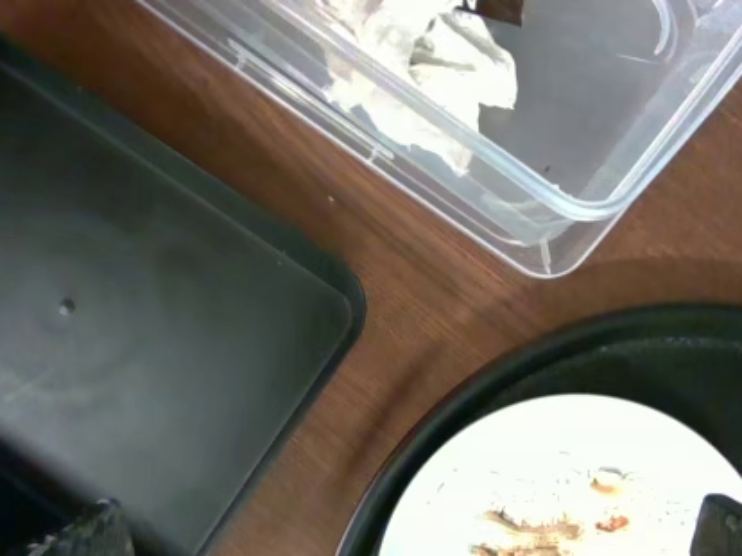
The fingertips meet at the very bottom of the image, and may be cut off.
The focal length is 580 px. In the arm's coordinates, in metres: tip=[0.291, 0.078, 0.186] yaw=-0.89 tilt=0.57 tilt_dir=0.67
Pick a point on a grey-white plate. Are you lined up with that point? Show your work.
Grey-white plate: at (561, 485)
Where the gripper would land: (411, 438)
Gap right in the image ~ 0.073 m
Gap up in the image ~ -0.022 m
Image right, in the arm's axes = (cos(yaw), sin(yaw)) = (cos(-0.89), sin(-0.89)) = (0.629, -0.777)
Image up, in the arm's axes = (-sin(yaw), cos(yaw)) = (0.777, 0.629)
Move = gap right * image right + gap up * image up = 0.073 * (0.629, -0.777) + (-0.022) * (0.777, 0.629) = (0.029, -0.071) m
New position = tip + move = (0.291, 0.078) + (0.029, -0.071) = (0.320, 0.007) m
Distance to move = sqrt(0.029**2 + (-0.071)**2) = 0.077 m
Lined up (within 0.02 m)? 0.077 >= 0.02, so no
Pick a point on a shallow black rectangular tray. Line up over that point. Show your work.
Shallow black rectangular tray: at (56, 341)
Where the gripper would land: (411, 438)
Gap right in the image ~ -0.179 m
Gap up in the image ~ 0.045 m
Image right, in the arm's axes = (cos(yaw), sin(yaw)) = (cos(-0.89), sin(-0.89)) = (0.629, -0.777)
Image up, in the arm's axes = (-sin(yaw), cos(yaw)) = (0.777, 0.629)
Move = gap right * image right + gap up * image up = -0.179 * (0.629, -0.777) + 0.045 * (0.777, 0.629) = (-0.078, 0.167) m
New position = tip + move = (0.291, 0.078) + (-0.078, 0.167) = (0.213, 0.245) m
Distance to move = sqrt((-0.078)**2 + 0.167**2) = 0.184 m
Lined up to begin with (within 0.02 m)? 0.184 >= 0.02, so no
